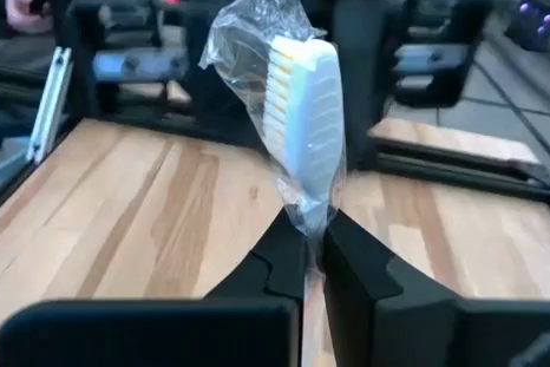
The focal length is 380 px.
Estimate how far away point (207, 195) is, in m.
0.482
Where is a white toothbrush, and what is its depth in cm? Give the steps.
Location: (302, 123)
Endpoints: (263, 133), (344, 133)
Size in pixels = 344 - 263 = 81 px
Physical size: about 2.0 cm
Depth = focal length * physical size / size in pixels = 380 * 2.0 / 81 = 9.4 cm
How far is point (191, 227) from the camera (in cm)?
43.7
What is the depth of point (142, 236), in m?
0.415
